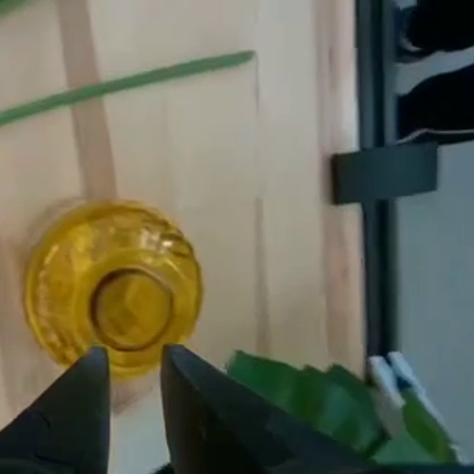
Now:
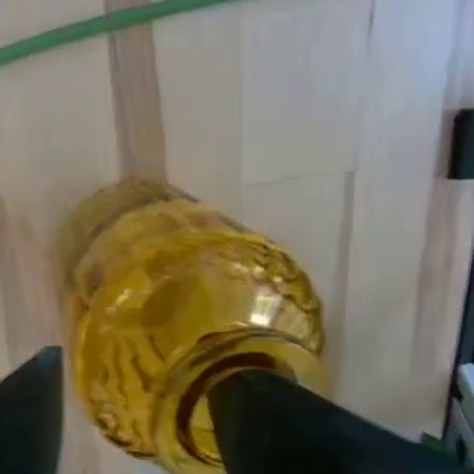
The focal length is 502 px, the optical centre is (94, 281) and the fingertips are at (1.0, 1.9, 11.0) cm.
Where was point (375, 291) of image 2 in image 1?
[290, 294]
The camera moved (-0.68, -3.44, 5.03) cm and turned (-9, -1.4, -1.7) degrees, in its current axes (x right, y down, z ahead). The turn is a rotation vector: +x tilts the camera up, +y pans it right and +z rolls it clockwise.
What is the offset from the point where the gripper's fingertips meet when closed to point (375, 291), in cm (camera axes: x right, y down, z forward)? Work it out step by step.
Match in image 1: (290, 294)
Lens distortion: small
Without the rotation = (290, 294) rotated by (9, 1.4, 1.7) degrees = (307, 221)
Shift in y = 221 - 291 = -70 px
Pixels from centre = 221 - 281 = -60 px
Depth = (focal length * move down - pixels from centre * move ahead) / shift = (502 * (-3.44) - (-60) * 5.03) / (-70) = (-1726.88 - (-301.8)) / (-70) = -1425.08 / (-70) = 20.4 cm
Right of the camera ~ 11.6 cm
Down from the camera ~ 0.4 cm
Offset = (right, down, depth) - fingertips = (11.6, 0.4, 20.4) - (1.0, 1.9, 11.0) = (10.6, -1.5, 9.4) cm
If I closed now, would that point be between the fingertips? no
